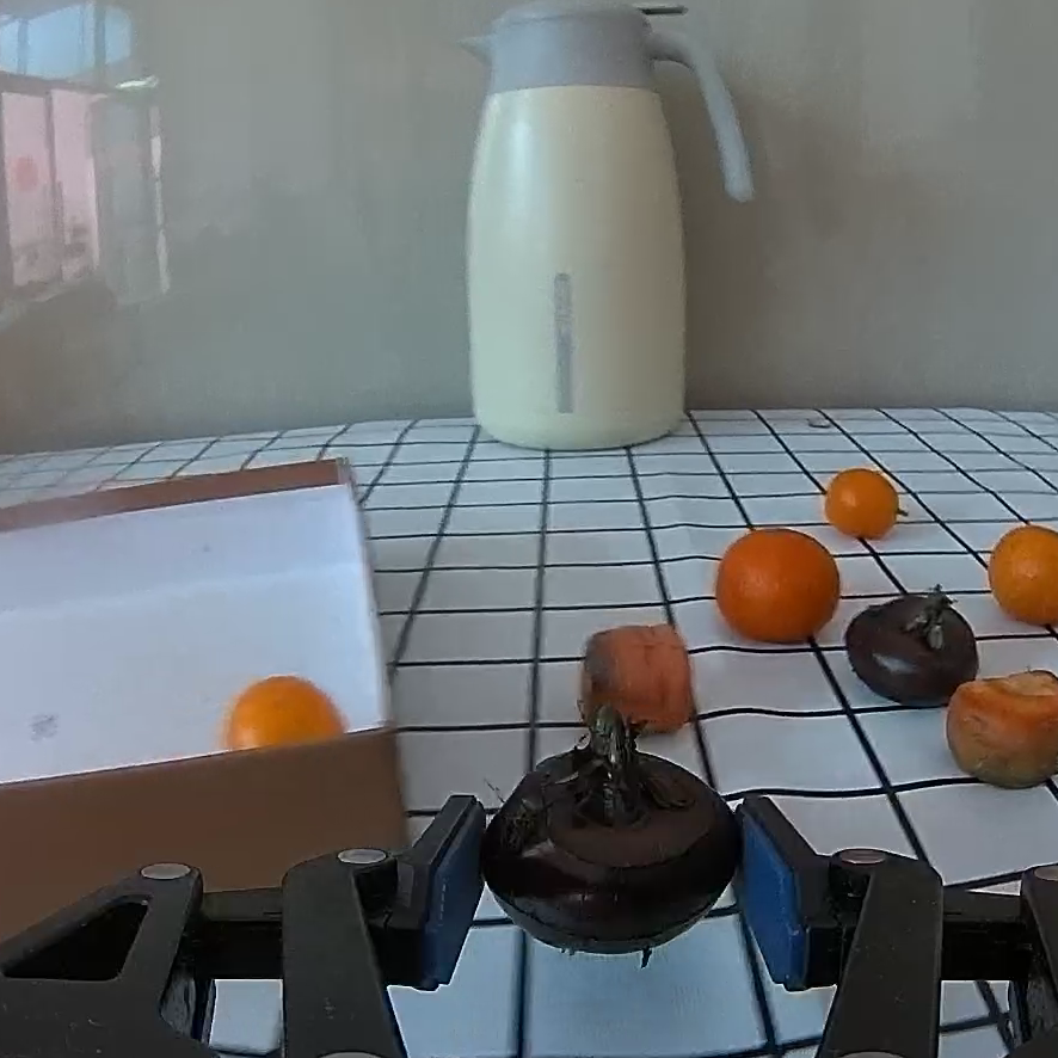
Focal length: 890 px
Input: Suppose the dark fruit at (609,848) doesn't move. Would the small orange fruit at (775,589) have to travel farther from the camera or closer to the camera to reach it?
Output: Closer.
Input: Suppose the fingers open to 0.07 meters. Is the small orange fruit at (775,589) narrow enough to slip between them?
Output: Yes.
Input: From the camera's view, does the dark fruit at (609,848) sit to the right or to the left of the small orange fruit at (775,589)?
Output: Left.
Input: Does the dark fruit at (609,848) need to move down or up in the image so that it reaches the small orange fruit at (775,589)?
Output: Up.
